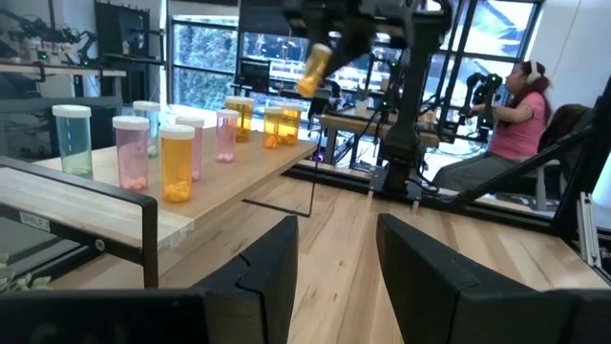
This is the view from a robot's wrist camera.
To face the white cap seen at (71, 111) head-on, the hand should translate 21.4 cm to the left and 1.7 cm up.
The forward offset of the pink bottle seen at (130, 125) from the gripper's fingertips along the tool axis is 15.3 cm.
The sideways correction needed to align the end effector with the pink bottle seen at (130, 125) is 15.7 cm to the left.
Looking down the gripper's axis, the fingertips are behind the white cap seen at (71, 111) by 16.7 cm.
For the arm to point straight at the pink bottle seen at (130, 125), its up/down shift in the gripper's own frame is 0.8 cm up.
